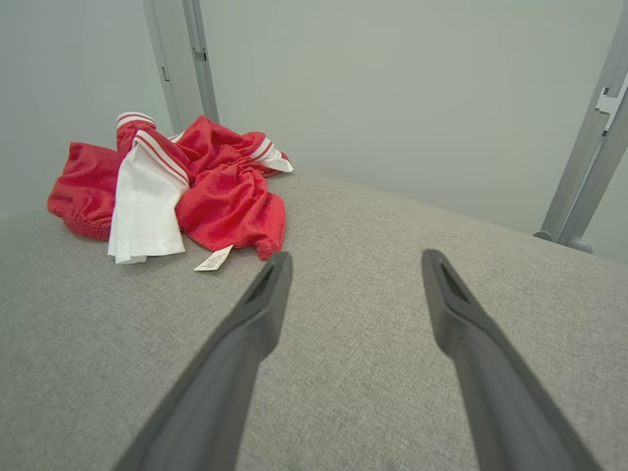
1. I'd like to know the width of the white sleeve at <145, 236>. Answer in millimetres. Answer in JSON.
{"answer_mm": 55}
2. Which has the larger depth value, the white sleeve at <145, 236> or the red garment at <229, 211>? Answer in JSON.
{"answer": "red garment"}
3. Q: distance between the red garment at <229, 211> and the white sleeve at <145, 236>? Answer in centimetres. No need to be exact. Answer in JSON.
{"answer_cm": 8}
